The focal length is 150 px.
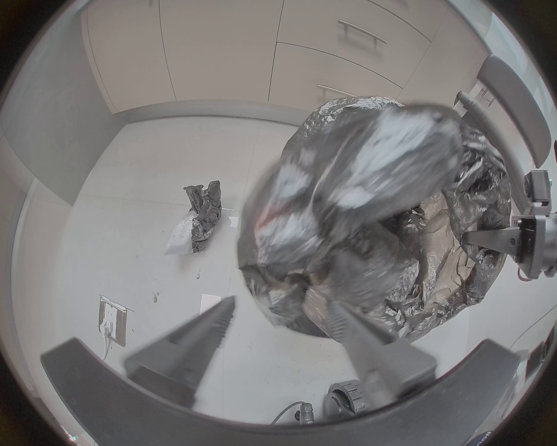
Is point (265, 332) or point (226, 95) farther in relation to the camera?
point (226, 95)

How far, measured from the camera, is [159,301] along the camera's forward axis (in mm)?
285

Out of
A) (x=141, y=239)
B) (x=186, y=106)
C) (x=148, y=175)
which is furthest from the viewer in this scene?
(x=186, y=106)

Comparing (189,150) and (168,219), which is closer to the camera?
(168,219)

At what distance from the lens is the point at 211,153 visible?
0.476 meters

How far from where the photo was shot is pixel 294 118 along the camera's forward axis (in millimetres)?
564

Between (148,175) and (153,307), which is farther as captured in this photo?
(148,175)

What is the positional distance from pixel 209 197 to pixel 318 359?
470 mm

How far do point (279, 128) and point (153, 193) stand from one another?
1.781 ft

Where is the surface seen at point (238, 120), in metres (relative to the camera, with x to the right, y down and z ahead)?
(-0.173, -0.447, 0.566)

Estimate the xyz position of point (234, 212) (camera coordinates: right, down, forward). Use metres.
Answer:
(-0.122, -0.032, 0.406)

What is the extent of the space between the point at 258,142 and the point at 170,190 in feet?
1.160

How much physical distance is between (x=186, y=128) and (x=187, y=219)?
1.610 feet

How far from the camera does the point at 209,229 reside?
13.30 inches

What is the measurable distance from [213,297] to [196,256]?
0.361ft

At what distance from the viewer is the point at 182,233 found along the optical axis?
291 mm

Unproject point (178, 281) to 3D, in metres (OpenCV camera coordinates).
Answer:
(-0.246, 0.142, 0.313)

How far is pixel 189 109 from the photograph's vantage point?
514 millimetres

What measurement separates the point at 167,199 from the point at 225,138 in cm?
31.4

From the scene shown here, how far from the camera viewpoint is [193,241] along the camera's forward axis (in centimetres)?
31.0

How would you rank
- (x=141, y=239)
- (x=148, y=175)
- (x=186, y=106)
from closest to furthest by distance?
(x=141, y=239), (x=148, y=175), (x=186, y=106)

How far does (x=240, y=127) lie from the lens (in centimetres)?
55.0

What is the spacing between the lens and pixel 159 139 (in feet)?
1.558
